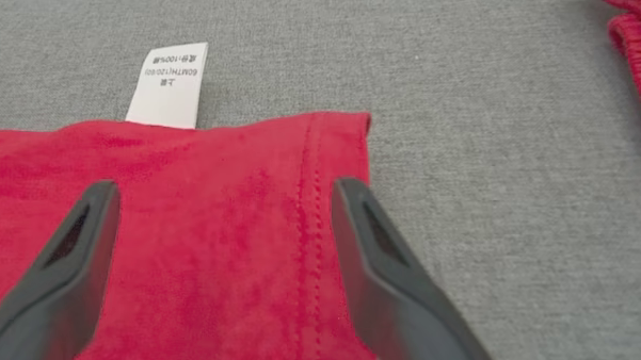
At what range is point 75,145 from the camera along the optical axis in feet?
0.540

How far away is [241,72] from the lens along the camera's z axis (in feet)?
0.661

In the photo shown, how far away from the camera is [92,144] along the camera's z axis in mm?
165

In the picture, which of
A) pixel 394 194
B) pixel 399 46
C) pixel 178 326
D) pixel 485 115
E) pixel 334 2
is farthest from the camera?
pixel 334 2

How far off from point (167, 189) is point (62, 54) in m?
0.111

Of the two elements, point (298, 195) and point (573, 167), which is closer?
point (298, 195)

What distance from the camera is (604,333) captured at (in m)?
0.135

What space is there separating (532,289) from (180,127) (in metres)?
0.110

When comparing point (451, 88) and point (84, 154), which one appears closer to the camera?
point (84, 154)

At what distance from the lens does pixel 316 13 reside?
0.757 ft

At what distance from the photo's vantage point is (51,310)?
0.069 meters

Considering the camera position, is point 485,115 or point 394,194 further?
point 485,115

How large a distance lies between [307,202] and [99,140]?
7.9 cm

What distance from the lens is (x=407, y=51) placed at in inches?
8.11

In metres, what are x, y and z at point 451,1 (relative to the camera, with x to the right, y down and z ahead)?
(0.054, -0.075, 0.230)

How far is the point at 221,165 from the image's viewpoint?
15.1cm

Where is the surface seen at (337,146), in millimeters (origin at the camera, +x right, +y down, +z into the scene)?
(4, -9, 148)

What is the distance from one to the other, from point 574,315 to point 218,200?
90 millimetres

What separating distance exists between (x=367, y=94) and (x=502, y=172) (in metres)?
0.052

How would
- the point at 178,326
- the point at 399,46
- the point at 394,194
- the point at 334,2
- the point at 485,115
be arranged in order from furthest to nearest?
the point at 334,2, the point at 399,46, the point at 485,115, the point at 394,194, the point at 178,326

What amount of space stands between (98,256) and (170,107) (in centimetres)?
9.9

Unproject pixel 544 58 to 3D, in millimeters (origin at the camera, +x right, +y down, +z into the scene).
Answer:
(78, -44, 201)

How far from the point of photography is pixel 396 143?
174 mm
